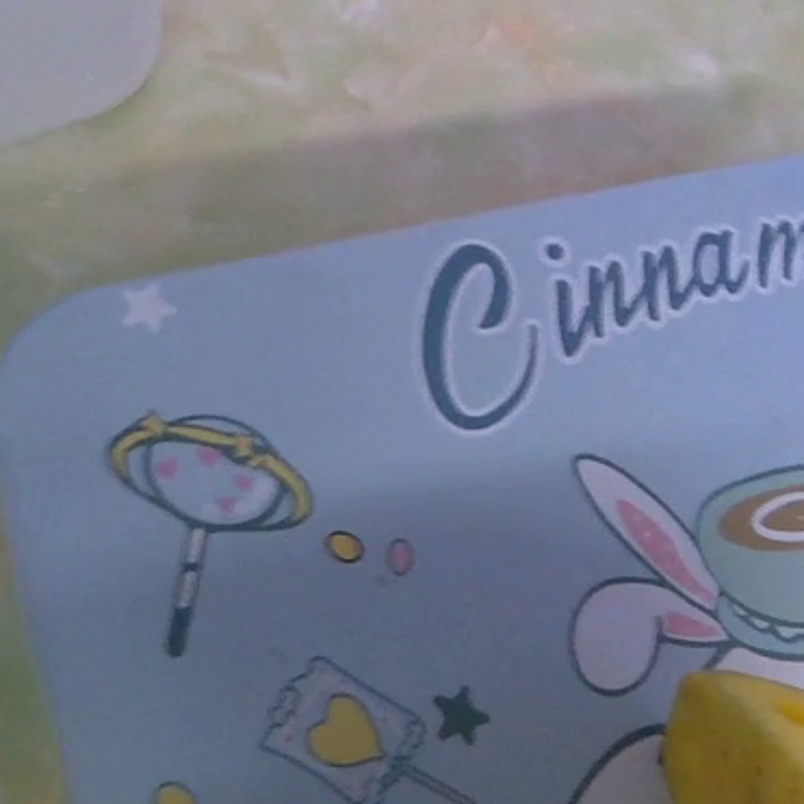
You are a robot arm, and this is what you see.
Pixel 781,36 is 0.0 centimeters above the table.
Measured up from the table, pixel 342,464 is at 7.1 centimeters.
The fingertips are 6.9 centimeters off the table.
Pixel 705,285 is 7.8 centimeters above the table.
